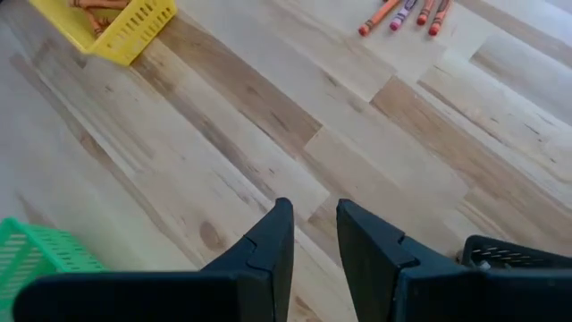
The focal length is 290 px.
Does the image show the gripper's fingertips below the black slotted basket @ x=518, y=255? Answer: No.
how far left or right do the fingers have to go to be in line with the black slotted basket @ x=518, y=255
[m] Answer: Right: 0.142 m.
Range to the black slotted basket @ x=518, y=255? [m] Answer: 0.193 m.
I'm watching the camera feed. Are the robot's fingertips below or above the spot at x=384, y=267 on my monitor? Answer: Above.
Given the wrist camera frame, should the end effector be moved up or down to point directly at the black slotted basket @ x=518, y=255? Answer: Down.
